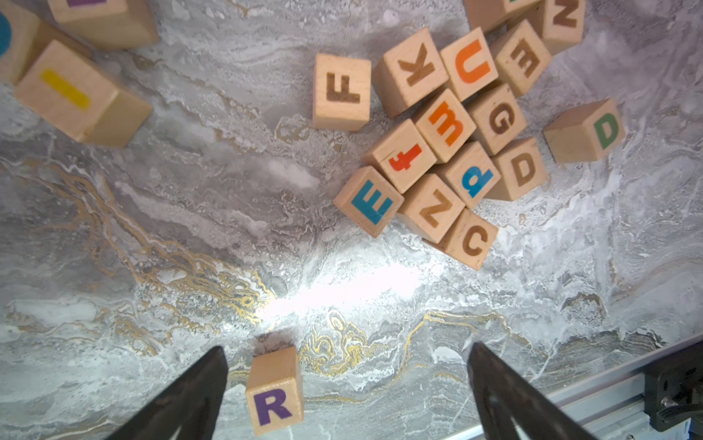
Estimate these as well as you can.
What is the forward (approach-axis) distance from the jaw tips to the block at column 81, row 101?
Approximately 0.057 m.
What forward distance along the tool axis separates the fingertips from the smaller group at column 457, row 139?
Approximately 0.090 m.
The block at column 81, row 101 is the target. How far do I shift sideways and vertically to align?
Left by 0.119 m; up by 0.081 m.
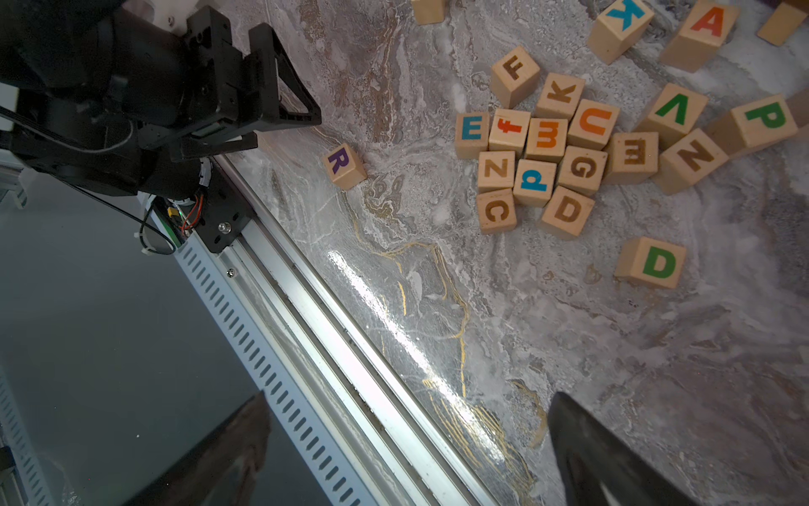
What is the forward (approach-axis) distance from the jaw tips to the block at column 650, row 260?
Approximately 0.122 m.
